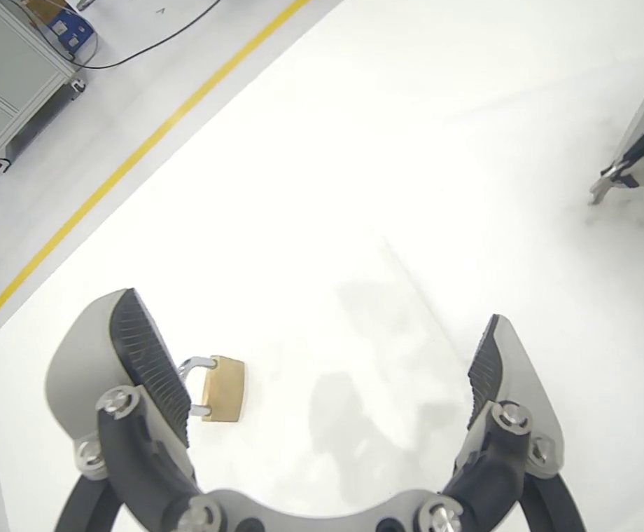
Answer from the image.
Can you estimate how far the key at (600, 192) is from the surface at (443, 161), in cm? Answer in JSON.

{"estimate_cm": 11}

the depth at the key at (600, 192), in cm? Answer in JSON.

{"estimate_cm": 20}

From this vantage point, how far off is the surface at (492, 40), in cm? Answer in JSON.

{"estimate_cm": 30}

Distance to the surface at (203, 179) exceeds distance to the surface at (624, 403) by how much, in cm? Answer in JSON.

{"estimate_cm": 21}

What is the distance between the camera and the surface at (443, 161), in cm? Answer in JSON.

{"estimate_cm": 27}

How far is the surface at (302, 329) from where the picture was taken, in cm? Answer in JSON.

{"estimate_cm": 25}

